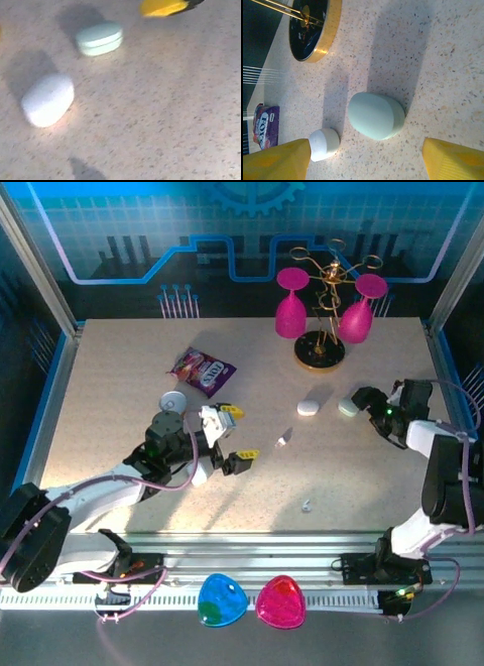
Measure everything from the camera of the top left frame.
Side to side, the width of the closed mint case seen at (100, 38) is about 3.7 centimetres.
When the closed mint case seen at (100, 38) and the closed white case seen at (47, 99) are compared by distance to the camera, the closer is the closed white case.
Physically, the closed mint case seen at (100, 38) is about 5.6 centimetres in length.
